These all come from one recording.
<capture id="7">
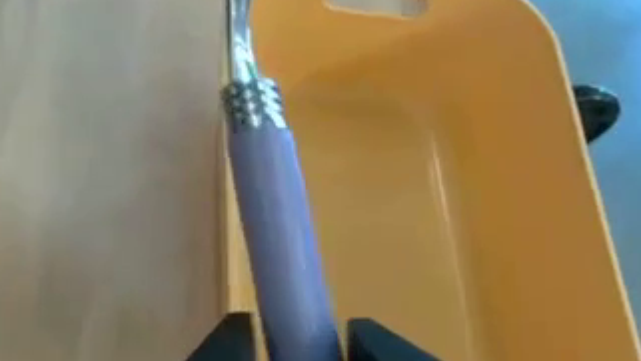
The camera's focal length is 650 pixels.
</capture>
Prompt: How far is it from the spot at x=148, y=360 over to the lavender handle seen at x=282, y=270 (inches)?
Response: ~6.8 inches

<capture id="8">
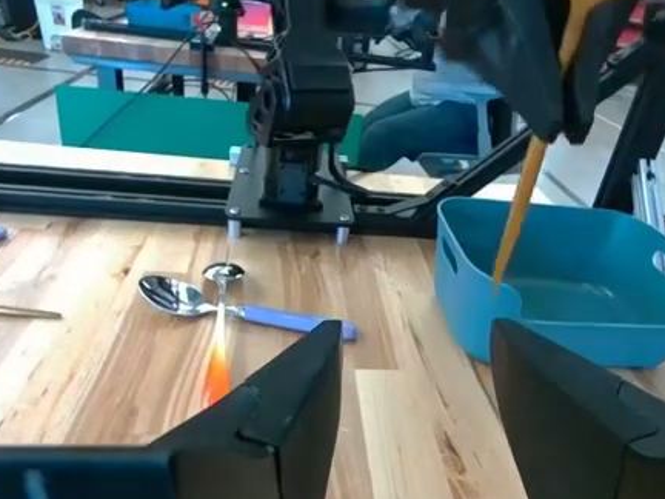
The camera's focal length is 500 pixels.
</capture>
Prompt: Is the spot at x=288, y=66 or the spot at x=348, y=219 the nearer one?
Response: That's the spot at x=288, y=66.

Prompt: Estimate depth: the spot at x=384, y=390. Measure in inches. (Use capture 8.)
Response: I'd say 13.2 inches.

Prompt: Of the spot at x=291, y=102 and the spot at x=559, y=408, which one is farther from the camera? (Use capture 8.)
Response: The spot at x=291, y=102 is farther.

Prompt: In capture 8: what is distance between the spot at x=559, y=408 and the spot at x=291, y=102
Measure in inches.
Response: approx 15.8 inches

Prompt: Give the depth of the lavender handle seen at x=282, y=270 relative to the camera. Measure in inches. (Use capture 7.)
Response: 3.9 inches, roughly.

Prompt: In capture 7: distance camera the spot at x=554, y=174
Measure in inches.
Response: Somewhere near 10.8 inches.

